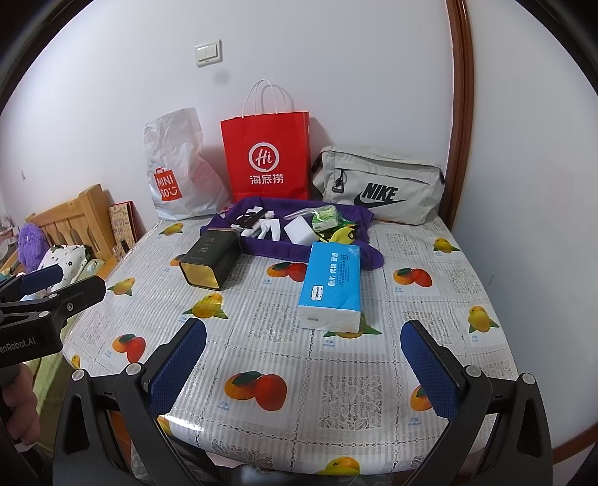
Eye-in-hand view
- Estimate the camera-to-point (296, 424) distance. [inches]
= 8.7
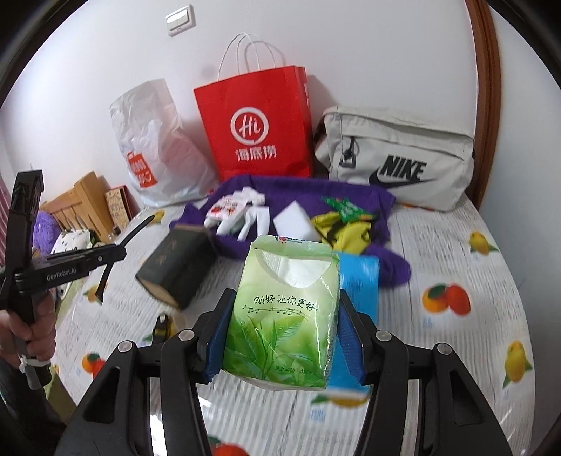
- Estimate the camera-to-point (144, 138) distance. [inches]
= 14.5
